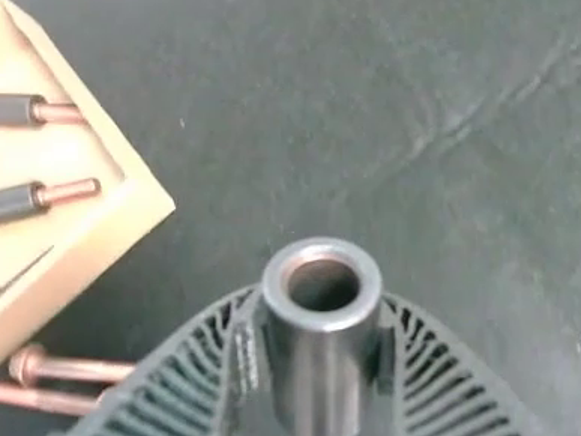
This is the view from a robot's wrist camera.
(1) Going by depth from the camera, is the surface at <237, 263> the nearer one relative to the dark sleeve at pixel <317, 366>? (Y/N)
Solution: N
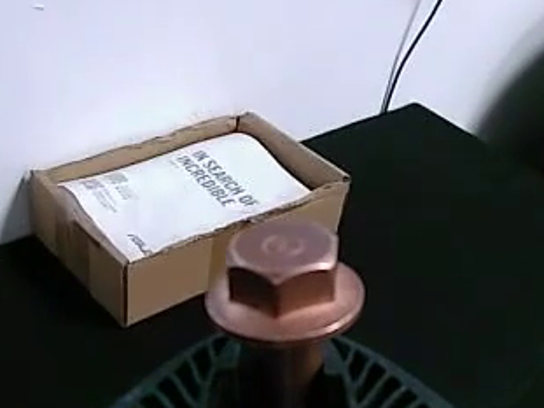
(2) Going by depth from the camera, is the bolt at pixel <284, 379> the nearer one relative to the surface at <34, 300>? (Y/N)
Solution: Y
